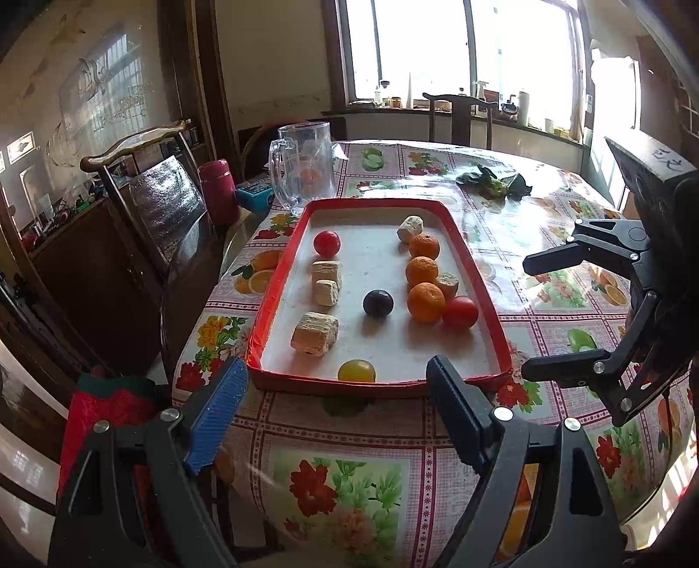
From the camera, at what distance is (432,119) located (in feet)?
4.201

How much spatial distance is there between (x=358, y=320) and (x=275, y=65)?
1862 millimetres

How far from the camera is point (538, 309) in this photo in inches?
9.22

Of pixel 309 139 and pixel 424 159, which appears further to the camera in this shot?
pixel 424 159

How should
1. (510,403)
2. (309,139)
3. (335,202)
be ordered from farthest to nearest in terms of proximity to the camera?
(335,202) → (309,139) → (510,403)

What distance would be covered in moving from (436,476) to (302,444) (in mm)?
95

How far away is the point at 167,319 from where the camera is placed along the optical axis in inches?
12.57

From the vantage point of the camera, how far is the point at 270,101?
4.871 feet

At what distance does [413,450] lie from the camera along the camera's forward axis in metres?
0.154

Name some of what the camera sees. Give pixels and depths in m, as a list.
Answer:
- red tray (393, 255): 0.324 m
- table (350, 437): 0.167 m

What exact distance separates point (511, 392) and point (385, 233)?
0.851 ft

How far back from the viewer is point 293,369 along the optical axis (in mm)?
212

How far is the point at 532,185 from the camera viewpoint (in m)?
0.473

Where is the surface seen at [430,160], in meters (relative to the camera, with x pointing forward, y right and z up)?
(0.538, 0.214, 0.286)

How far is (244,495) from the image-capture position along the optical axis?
5.73 inches

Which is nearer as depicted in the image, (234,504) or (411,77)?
(234,504)

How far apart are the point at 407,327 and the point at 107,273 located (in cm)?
113.3

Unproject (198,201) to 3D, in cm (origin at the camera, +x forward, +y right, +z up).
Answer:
(73.8, -43.1, 26.8)
